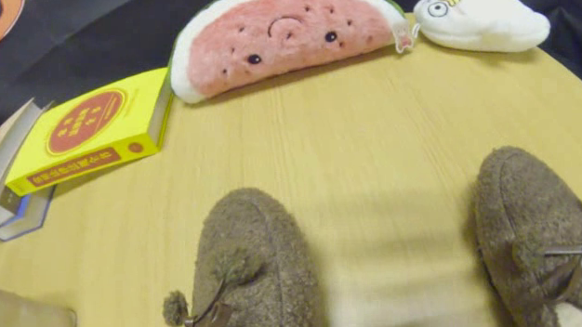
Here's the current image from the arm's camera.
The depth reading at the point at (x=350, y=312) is 15.6 cm.
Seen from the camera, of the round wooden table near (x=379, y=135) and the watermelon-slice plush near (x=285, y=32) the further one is the watermelon-slice plush.
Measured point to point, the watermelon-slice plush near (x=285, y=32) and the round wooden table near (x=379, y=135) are 17.0 cm apart.
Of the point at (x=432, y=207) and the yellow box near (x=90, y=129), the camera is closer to the point at (x=432, y=207).
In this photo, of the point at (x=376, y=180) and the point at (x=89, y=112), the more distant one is the point at (x=89, y=112).
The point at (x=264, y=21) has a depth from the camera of 30.0 cm.
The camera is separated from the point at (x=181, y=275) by 20.6 cm.
